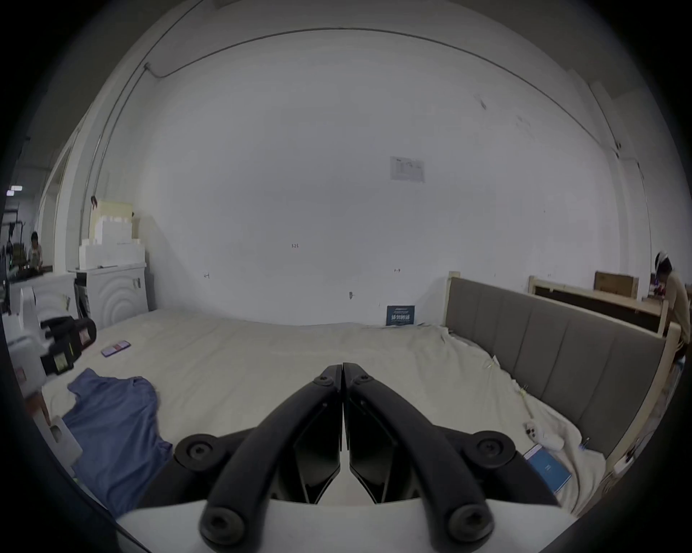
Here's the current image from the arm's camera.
Input: Which is farther out, pixel (220, 288) or pixel (192, 425)? Answer in a sentence.
Output: As for pixel (220, 288) and pixel (192, 425), the farther away is pixel (220, 288).
Input: From this vantage point, how far off is pixel (427, 116)? Answer in a sentence.
Output: The distance between the lens and pixel (427, 116) is 107.8 cm.
Input: What's the depth to pixel (470, 210)? Answer in a sentence.
Output: The depth of pixel (470, 210) is 115.7 cm.
Input: distance from pixel (427, 116) to pixel (259, 324)? Answer in a sentence.
Output: The vector from pixel (427, 116) to pixel (259, 324) has a length of 178.0 cm.
Input: I need the actual distance from pixel (470, 210) to pixel (407, 178), not the on-screen one. Answer in a sentence.
Output: The segment joining pixel (470, 210) and pixel (407, 178) has a length of 48.2 cm.
Input: Tell me if pixel (385, 190) is nearer to the camera than 60 cm. (yes/no)
Output: No
